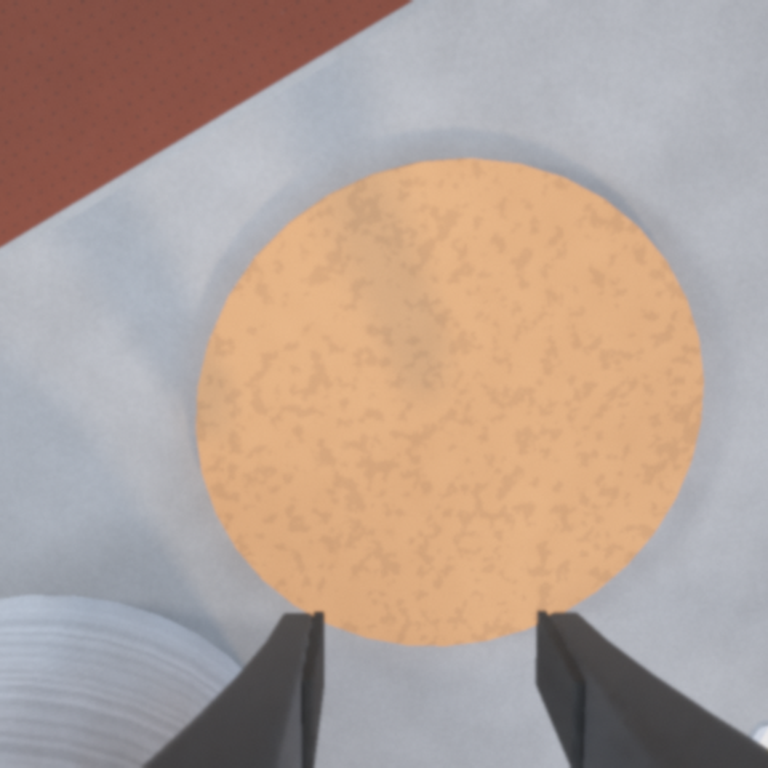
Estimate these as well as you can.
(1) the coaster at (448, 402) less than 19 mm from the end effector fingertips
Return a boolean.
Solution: False
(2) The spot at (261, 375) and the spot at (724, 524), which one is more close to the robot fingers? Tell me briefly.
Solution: The nearer one: the spot at (261, 375).
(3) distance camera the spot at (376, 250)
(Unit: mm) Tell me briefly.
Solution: Looks like 143 mm.
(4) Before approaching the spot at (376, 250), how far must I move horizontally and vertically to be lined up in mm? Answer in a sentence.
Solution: Jog 9 mm to the left and 71 mm up.
